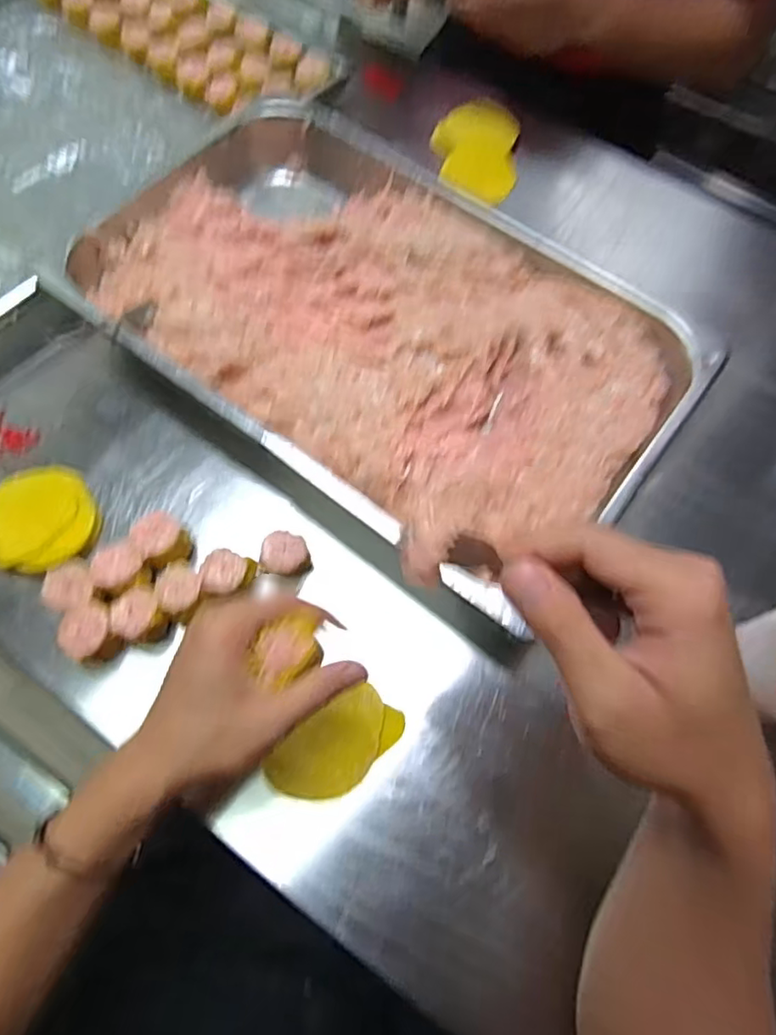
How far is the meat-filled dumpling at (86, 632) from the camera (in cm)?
44.7
